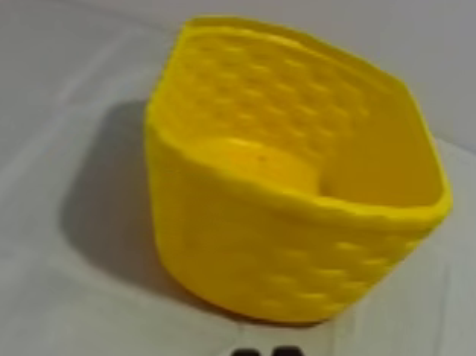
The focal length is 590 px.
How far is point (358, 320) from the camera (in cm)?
42.6
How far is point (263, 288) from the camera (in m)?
0.366
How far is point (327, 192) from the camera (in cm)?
51.1
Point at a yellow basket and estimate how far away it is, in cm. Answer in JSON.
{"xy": [303, 169], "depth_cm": 52.7}
